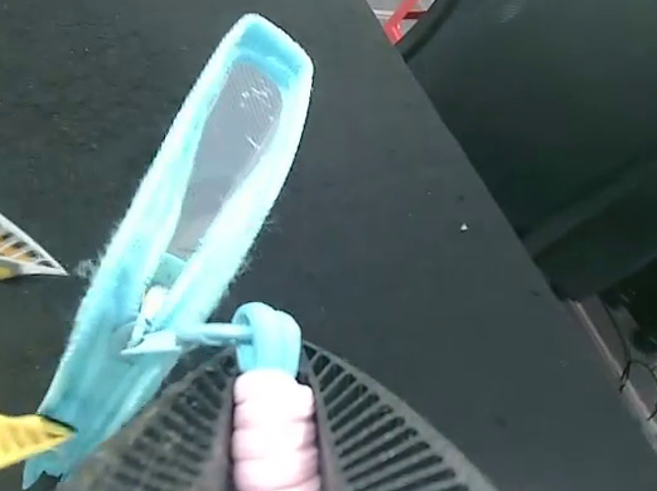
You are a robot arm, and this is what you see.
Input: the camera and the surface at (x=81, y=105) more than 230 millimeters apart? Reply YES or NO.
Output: YES
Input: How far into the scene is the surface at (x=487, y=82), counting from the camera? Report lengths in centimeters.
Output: About 71.5 centimeters.
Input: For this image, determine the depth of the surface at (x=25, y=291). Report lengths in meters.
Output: 0.313 meters or so.
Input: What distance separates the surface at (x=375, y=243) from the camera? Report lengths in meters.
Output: 0.433 meters, roughly.
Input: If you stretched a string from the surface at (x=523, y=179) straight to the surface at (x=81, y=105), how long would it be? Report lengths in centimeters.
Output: It comes to 52.8 centimeters.
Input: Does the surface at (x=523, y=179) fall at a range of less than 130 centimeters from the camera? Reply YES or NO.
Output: YES
